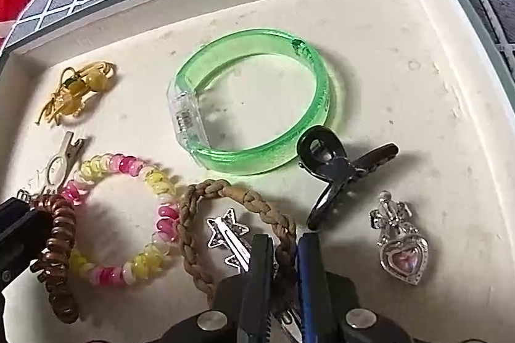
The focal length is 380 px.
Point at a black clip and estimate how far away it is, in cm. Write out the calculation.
Pixel: (323, 157)
Edge pixels: (302, 134), (349, 183)
Span in pixels = √((349 - 302)² + (183 - 134)²) = 68 px
Real span ≈ 2.4 cm
Depth = focal length · real span / span in pixels = 380 · 2.4 / 68 = 13.4 cm
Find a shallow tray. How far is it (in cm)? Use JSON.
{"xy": [419, 74], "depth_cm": 16.6}
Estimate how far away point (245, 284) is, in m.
0.093
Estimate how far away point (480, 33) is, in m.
0.134
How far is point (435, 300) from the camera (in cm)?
12.0
